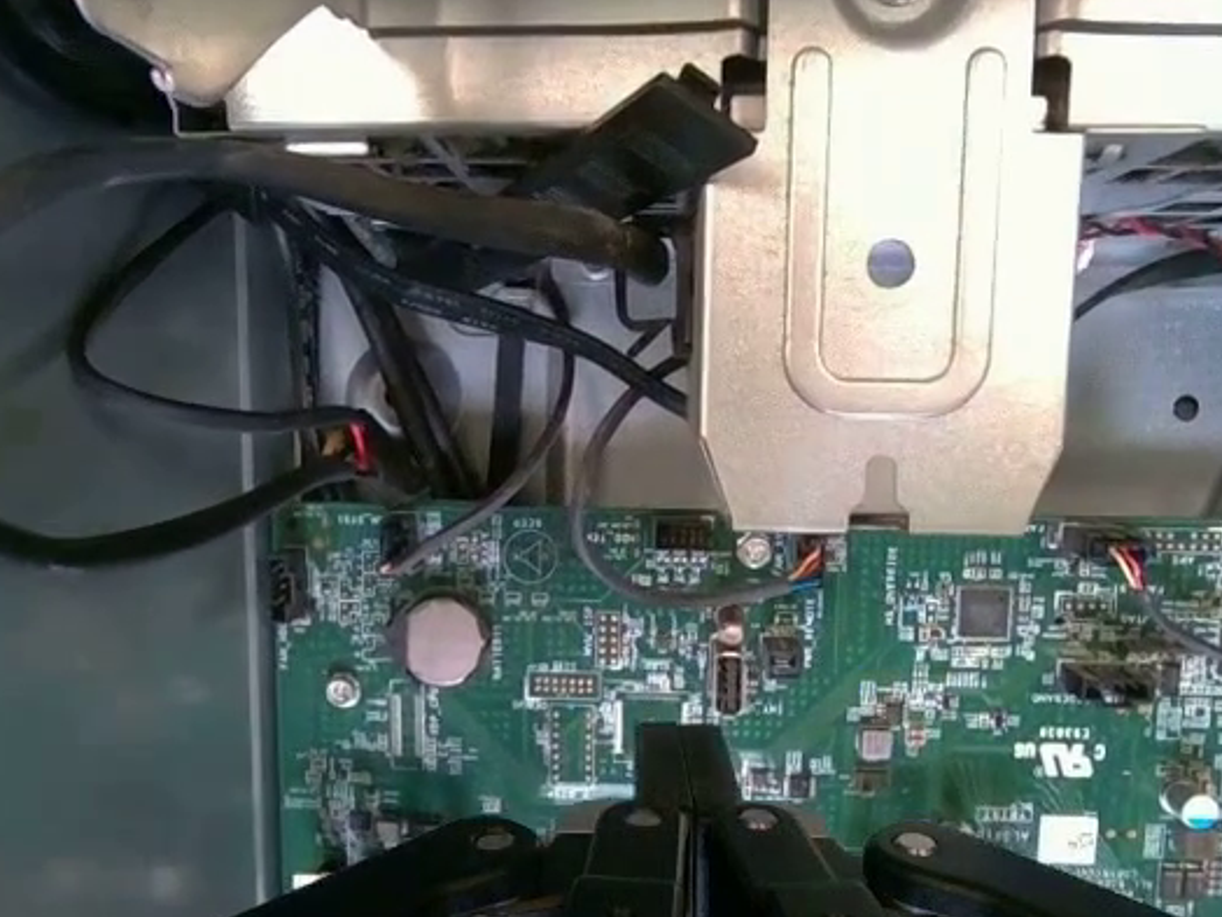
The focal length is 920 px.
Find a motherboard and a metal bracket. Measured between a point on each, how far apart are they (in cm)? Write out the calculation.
Motherboard: pixel (982, 687), depth ~ 20.6 cm
Metal bracket: pixel (889, 248), depth ~ 11.8 cm
Gap across the image ~ 9.0 cm
Depth gap = 20.6 - 11.8 = 8.8 cm
Distance = sqrt(gap across the image**2 + depth gap**2) = sqrt(9.0**2 + 8.8**2) = 12.6 cm
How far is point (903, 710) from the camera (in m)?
0.207
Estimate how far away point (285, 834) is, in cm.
21.8
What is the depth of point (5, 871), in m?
0.128
